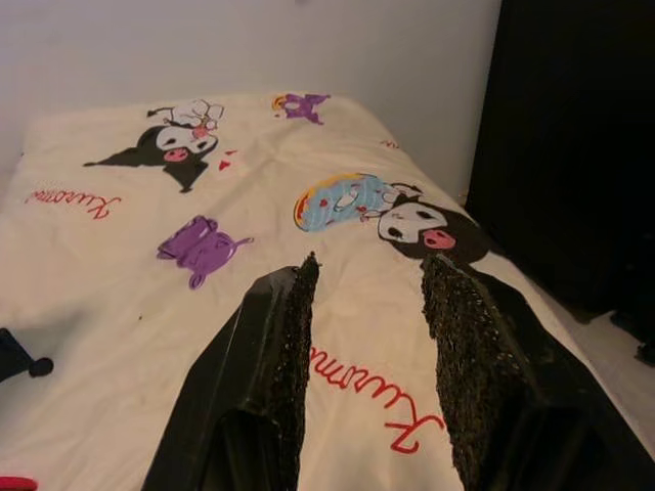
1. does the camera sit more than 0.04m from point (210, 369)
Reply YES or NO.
YES
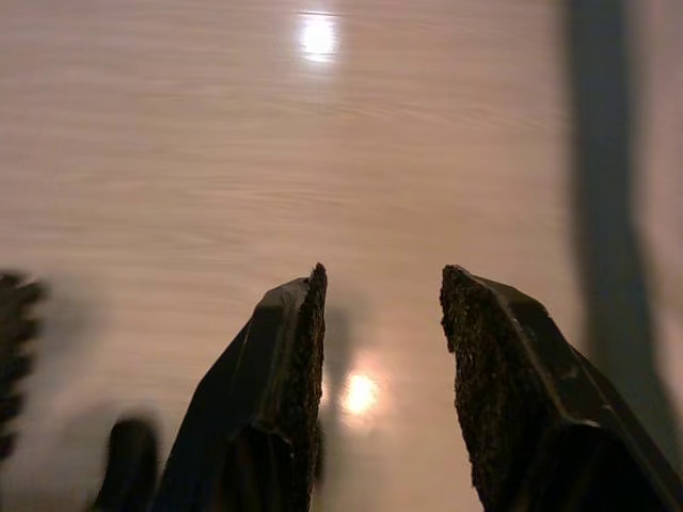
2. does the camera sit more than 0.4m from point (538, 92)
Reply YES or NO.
YES
